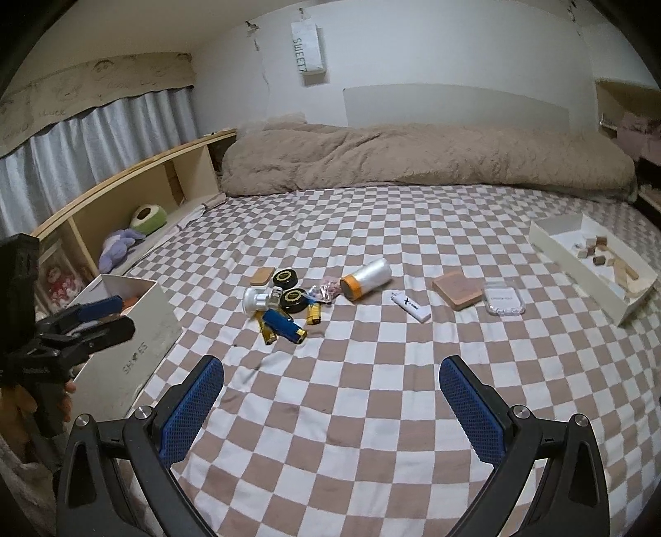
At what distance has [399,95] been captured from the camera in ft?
2.928

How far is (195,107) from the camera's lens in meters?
1.090

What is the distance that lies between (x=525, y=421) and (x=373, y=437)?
0.711ft

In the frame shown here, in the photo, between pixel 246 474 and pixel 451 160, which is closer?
pixel 246 474

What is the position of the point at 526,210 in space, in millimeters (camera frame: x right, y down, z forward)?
(578, -220, 575)

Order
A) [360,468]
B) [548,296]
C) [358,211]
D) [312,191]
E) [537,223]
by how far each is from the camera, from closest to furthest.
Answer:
1. [360,468]
2. [548,296]
3. [537,223]
4. [358,211]
5. [312,191]

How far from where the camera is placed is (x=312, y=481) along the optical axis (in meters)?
0.203

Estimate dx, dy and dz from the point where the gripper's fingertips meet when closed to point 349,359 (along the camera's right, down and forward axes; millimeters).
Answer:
(22, 62, 201)

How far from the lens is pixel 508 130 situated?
0.677m

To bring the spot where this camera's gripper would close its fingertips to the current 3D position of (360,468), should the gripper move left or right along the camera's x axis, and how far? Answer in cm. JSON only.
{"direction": "right", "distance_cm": 2.7}

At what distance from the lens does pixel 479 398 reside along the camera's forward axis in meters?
0.073

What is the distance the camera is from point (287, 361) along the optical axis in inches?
13.62

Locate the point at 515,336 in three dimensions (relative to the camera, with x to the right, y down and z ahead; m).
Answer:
(0.265, 0.075, 0.295)

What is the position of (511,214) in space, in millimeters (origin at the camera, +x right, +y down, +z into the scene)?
(505, -199, 572)

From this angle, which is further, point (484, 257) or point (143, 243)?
point (143, 243)

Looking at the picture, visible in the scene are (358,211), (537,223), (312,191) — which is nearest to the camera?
(537,223)

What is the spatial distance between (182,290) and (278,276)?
25.5cm

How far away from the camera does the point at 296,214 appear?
76.9 cm

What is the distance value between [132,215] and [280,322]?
96.9 cm

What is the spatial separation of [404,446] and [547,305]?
0.336 m

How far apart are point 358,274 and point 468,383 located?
34.0 cm

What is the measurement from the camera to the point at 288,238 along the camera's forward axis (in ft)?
2.156

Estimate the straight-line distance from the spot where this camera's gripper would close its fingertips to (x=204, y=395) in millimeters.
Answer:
68

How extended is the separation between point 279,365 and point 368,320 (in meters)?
0.147

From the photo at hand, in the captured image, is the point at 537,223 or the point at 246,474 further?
the point at 537,223

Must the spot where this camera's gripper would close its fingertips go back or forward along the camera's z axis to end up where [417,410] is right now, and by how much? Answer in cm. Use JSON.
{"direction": "forward", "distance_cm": 12.2}

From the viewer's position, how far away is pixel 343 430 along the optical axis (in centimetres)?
24.9
